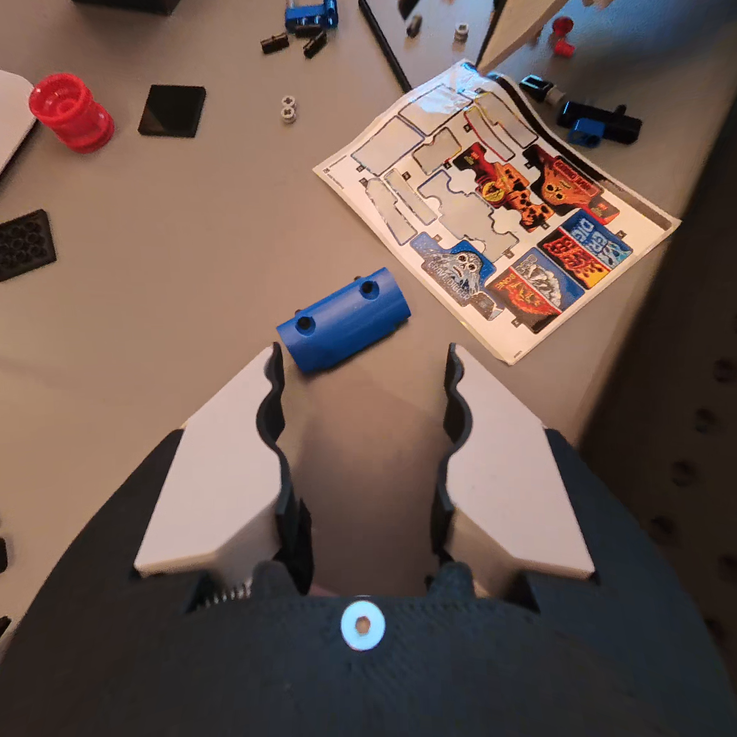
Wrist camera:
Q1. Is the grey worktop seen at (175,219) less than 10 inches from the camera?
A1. yep

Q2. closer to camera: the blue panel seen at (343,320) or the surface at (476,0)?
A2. The blue panel seen at (343,320) is nearer.

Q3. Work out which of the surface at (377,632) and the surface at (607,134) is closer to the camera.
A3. It's the surface at (377,632).

